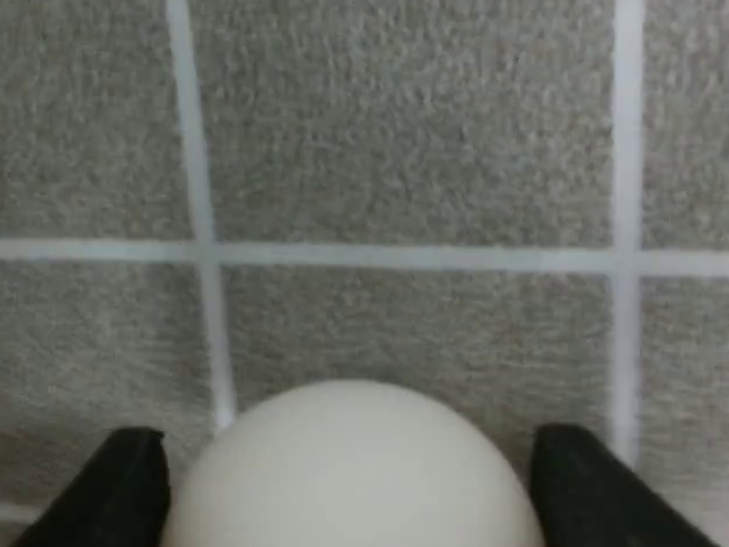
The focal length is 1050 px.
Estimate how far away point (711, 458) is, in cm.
11.4
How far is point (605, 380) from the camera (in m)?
0.115
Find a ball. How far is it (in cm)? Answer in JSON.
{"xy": [353, 528], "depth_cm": 9.1}
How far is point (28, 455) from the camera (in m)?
0.144
